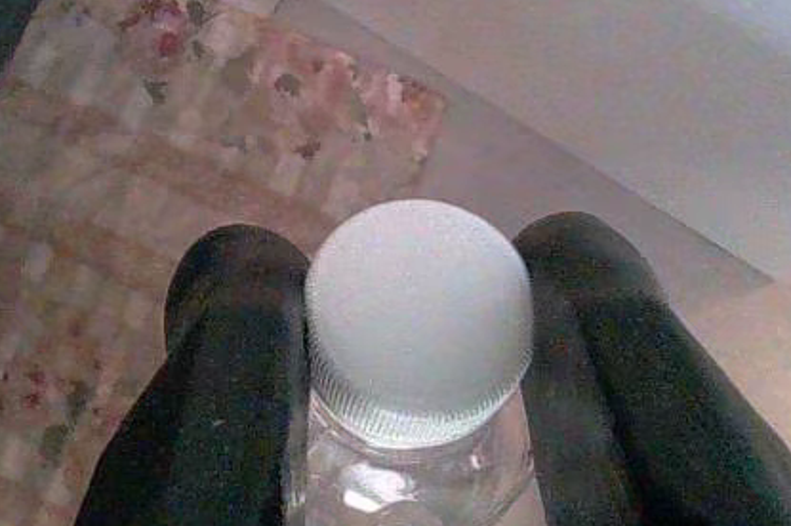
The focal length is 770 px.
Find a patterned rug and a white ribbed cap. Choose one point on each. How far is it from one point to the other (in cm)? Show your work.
Patterned rug: pixel (157, 117), depth: about 71.6 cm
White ribbed cap: pixel (416, 292), depth: about 9.1 cm
Difference across the image: about 22.7 cm
Depth difference = 71.6 - 9.1 = 62.5 cm
Straight-line distance = sqrt(difference across the image^2 + depth difference^2) = sqrt(22.7^2 + 62.5^2) = 66.5 cm
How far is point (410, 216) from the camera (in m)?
0.10
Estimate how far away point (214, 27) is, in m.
0.71
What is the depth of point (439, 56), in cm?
64.0
